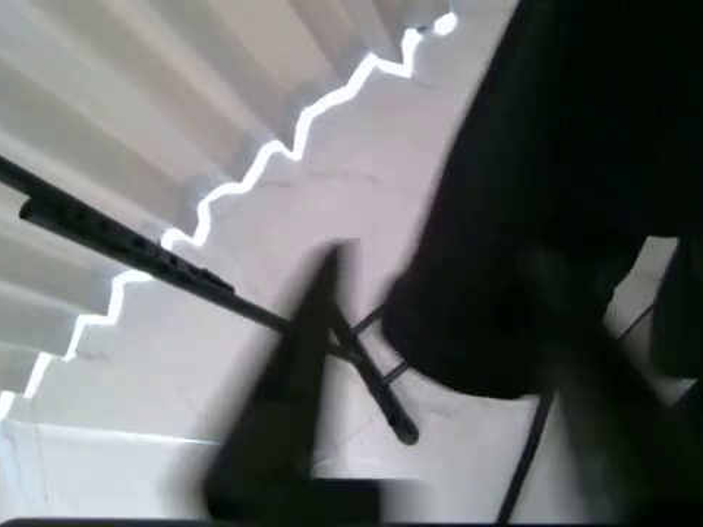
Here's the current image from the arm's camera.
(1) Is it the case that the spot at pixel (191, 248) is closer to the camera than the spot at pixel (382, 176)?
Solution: nope
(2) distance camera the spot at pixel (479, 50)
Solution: approximately 1.29 metres
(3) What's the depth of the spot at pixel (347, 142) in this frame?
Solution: approximately 1.36 metres
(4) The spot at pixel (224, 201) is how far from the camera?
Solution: approximately 1.49 metres
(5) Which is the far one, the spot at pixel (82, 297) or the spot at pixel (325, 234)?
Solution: the spot at pixel (82, 297)
